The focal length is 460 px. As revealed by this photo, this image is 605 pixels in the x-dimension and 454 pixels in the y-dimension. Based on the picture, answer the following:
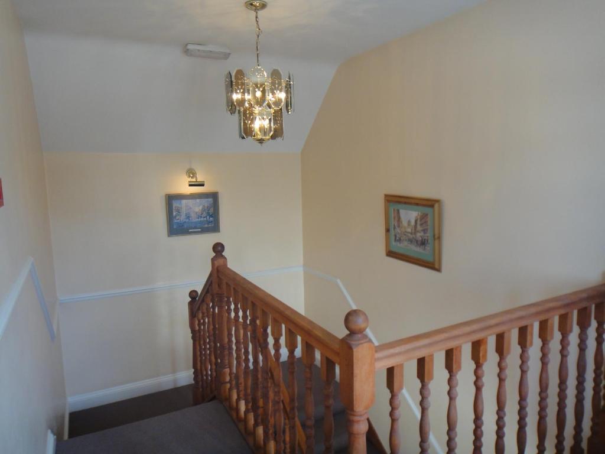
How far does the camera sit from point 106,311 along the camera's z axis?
176 inches

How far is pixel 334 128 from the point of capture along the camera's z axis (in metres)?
4.39

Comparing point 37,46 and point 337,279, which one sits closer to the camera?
point 37,46

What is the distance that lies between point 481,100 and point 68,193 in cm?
354

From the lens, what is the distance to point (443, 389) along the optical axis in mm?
3283

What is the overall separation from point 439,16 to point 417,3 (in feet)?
1.09

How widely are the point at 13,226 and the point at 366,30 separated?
251cm

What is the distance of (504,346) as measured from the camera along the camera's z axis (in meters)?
1.69

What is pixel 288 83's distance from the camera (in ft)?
8.19

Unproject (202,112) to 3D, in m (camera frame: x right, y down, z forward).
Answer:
(-0.92, -1.06, 4.22)

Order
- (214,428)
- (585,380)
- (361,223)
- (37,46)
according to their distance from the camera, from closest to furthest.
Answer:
(585,380) < (214,428) < (37,46) < (361,223)

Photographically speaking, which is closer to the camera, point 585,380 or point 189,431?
point 585,380

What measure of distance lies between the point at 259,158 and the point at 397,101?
1.90 meters

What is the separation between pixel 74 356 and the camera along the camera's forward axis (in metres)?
4.37

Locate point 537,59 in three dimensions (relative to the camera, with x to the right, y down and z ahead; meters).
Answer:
(1.25, -0.89, 2.43)

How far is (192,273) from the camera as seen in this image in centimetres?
480

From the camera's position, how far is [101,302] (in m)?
4.44

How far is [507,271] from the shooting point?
272cm

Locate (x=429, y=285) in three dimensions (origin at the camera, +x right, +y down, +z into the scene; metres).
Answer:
(0.93, 0.43, 3.35)

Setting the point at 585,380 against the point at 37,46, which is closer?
the point at 585,380

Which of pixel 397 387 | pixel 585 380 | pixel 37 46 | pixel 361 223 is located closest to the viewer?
pixel 397 387

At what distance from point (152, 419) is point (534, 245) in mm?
2444

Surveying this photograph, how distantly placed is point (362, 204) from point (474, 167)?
52.5 inches
